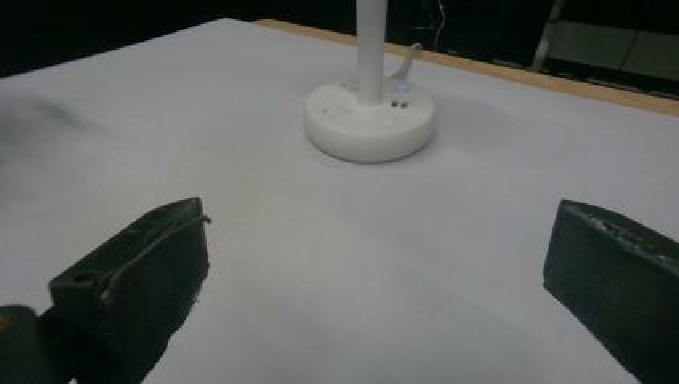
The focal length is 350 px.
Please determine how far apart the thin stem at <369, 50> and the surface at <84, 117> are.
30.4 centimeters

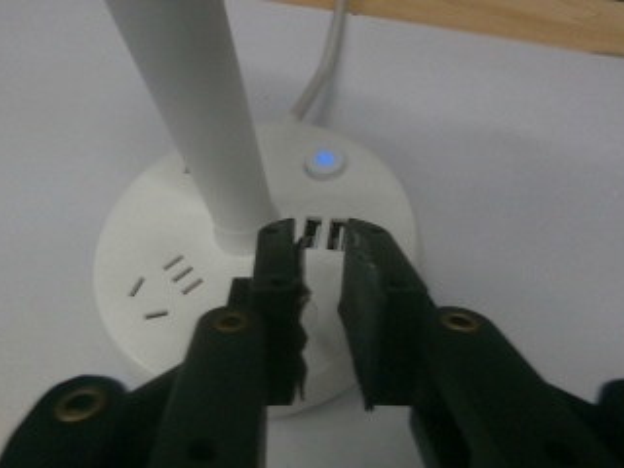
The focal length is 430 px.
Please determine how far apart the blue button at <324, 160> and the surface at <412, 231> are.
4.3 centimeters

